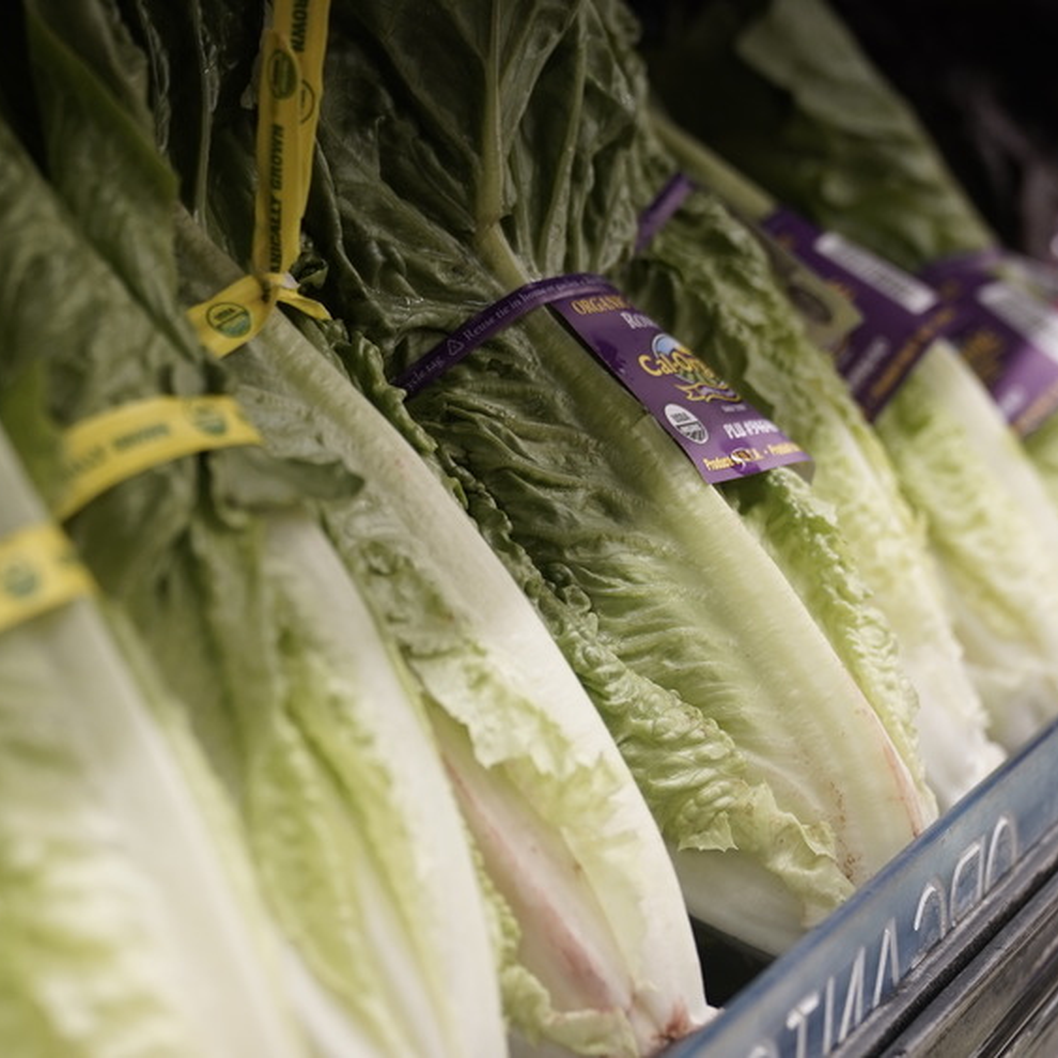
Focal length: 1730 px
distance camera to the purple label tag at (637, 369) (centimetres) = 49.1
